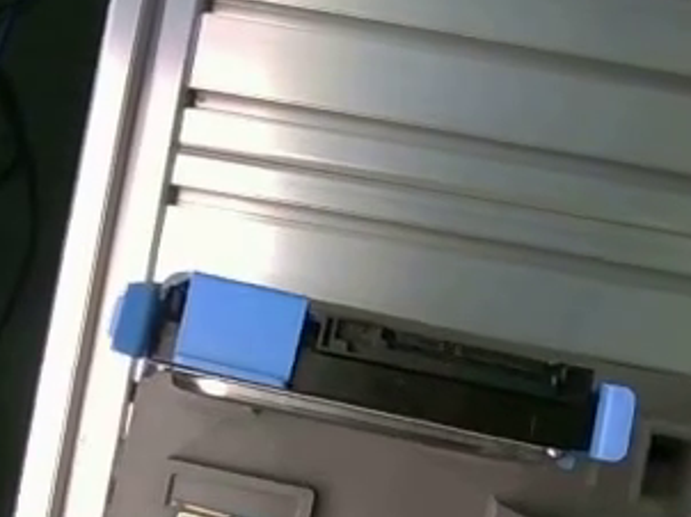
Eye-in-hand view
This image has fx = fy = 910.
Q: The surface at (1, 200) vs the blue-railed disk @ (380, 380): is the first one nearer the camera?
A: nope
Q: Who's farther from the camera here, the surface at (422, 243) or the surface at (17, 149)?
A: the surface at (17, 149)
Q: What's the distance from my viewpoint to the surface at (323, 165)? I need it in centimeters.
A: about 36.6 cm
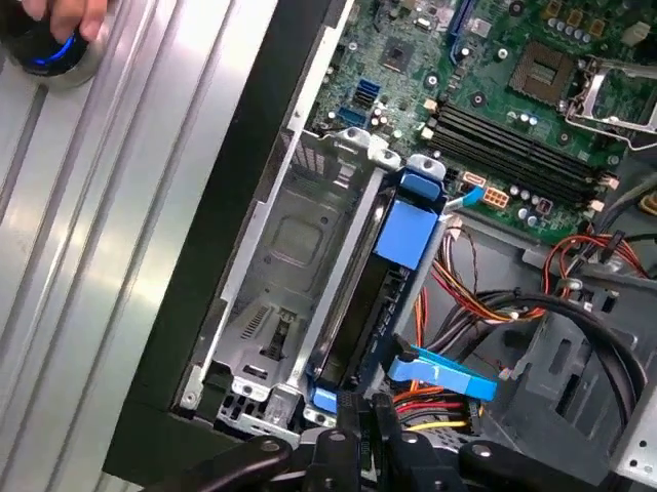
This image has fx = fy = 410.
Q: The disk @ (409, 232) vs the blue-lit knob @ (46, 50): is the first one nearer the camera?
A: yep
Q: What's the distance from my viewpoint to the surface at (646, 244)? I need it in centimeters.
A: about 34.4 cm
